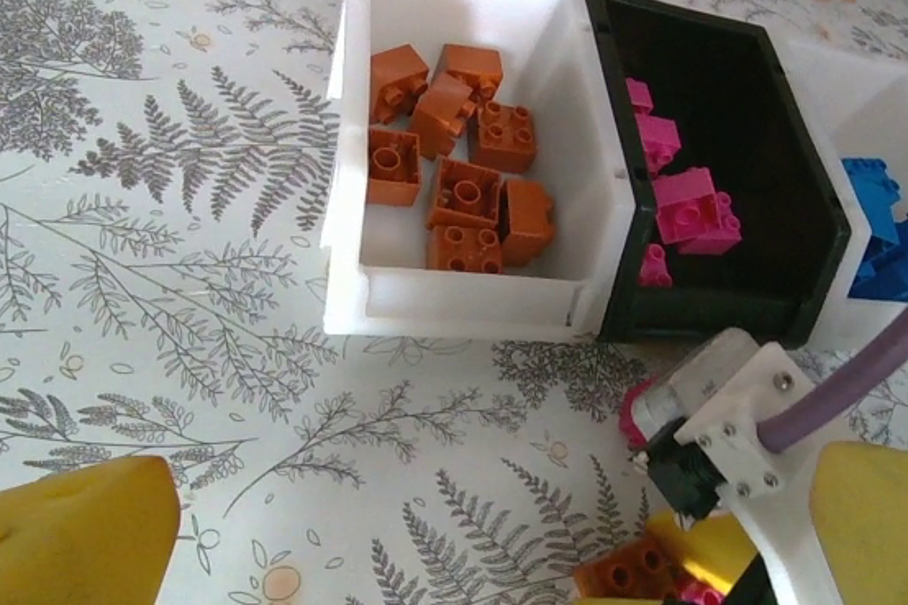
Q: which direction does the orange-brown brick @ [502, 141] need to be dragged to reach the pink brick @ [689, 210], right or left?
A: right
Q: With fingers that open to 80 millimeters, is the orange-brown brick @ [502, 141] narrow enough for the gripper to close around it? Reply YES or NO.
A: YES
